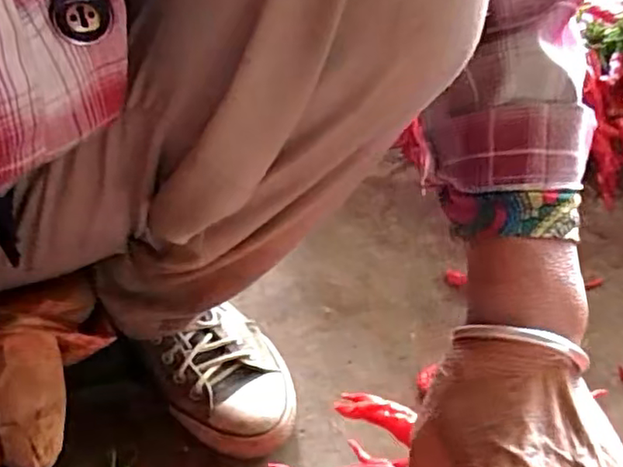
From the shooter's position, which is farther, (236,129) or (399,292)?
(399,292)

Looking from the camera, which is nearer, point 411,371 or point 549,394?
point 549,394

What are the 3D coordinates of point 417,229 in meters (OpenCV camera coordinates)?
(0.115, -0.003, 0.656)

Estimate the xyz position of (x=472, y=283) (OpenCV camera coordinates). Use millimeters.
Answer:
(76, 24, 286)

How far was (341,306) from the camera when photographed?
55.4 centimetres

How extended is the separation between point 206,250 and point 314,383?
0.737 feet

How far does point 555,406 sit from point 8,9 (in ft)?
0.792

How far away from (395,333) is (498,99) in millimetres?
295

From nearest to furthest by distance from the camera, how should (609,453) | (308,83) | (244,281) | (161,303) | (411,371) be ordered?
(308,83) < (609,453) < (244,281) < (161,303) < (411,371)

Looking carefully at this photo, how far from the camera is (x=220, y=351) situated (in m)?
0.452

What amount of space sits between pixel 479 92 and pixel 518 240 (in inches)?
2.92

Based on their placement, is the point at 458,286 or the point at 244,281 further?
the point at 458,286

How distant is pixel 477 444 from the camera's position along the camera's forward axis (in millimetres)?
244

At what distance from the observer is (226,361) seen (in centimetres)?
45.0

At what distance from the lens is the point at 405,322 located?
550 millimetres

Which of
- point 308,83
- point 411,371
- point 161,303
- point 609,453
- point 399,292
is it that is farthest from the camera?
point 399,292

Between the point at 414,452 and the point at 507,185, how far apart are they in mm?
132

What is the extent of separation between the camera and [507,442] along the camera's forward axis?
0.241 m

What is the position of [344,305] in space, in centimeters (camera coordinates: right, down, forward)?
(3.1, 6.8, 55.6)

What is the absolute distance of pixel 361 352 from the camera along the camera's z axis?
1.699 feet

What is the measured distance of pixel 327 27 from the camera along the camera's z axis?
187mm

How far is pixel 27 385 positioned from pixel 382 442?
0.259 meters

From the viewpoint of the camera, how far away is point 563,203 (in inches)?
11.22
